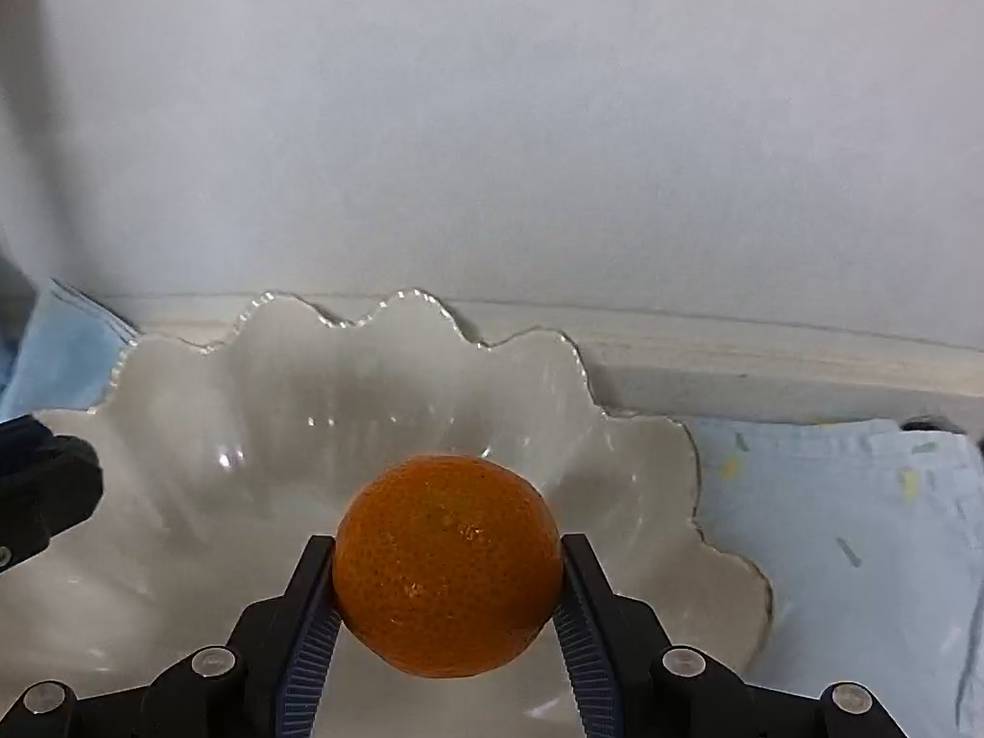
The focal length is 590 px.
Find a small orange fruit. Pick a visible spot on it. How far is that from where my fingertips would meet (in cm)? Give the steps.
Where the fingertips would meet: pixel (451, 552), depth ≈ 12.9 cm
Small orange fruit: pixel (446, 562), depth ≈ 9.7 cm
Forward = object depth − fingertip depth = 9.7 − 12.9 = -3.2 cm
Right of the fingertips ≈ -0.1 cm
Down from the fingertips ≈ -0.7 cm
Distance = √(forward² + right² + down²) = √((-3.2)² + (-0.1)² + (-0.7)²) = 3.3 cm
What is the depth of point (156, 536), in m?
0.23
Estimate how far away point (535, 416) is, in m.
0.23
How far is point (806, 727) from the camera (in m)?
0.06
